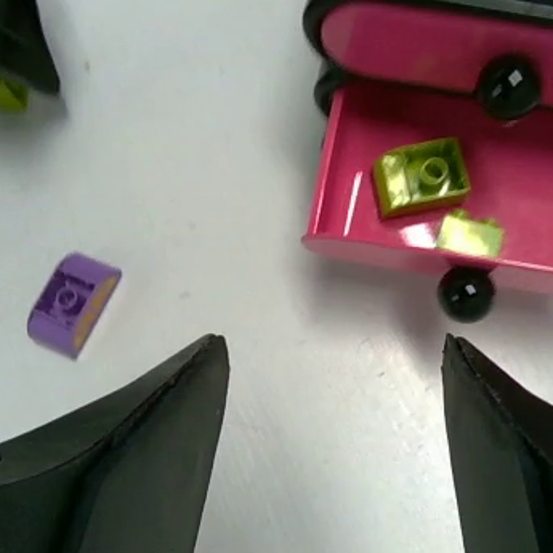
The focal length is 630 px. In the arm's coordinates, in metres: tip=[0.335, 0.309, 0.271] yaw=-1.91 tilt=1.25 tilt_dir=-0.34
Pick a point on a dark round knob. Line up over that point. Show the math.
Dark round knob: at (465, 289)
Spot straight below the gripper: (347, 454)
Gap right in the image: about 0.059 m
Gap up in the image: about 0.072 m
Image right, in the arm's axes = (cos(yaw), sin(yaw)) = (cos(-1.91), sin(-1.91)) = (-0.333, -0.943)
Image up, in the arm's axes = (-sin(yaw), cos(yaw)) = (0.943, -0.333)
Move = gap right * image right + gap up * image up = 0.059 * (-0.333, -0.943) + 0.072 * (0.943, -0.333) = (0.048, -0.080) m
New position = tip + move = (0.335, 0.309) + (0.048, -0.080) = (0.383, 0.229) m
Length of the move = sqrt(0.048^2 + (-0.080)^2) = 0.093 m
Lined up before the move (within 0.02 m)? 0.093 >= 0.02, so no
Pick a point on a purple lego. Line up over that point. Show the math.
Purple lego: at (80, 287)
Spot straight below the gripper: (347, 454)
Gap right in the image: about -0.170 m
Gap up in the image: about 0.098 m
Image right, in the arm's axes = (cos(yaw), sin(yaw)) = (cos(-1.91), sin(-1.91)) = (-0.333, -0.943)
Image up, in the arm's axes = (-sin(yaw), cos(yaw)) = (0.943, -0.333)
Move = gap right * image right + gap up * image up = -0.170 * (-0.333, -0.943) + 0.098 * (0.943, -0.333) = (0.149, 0.128) m
New position = tip + move = (0.335, 0.309) + (0.149, 0.128) = (0.484, 0.437) m
Length of the move = sqrt(0.149^2 + 0.128^2) = 0.196 m
Lined up before the move (within 0.02 m)? 0.196 >= 0.02, so no
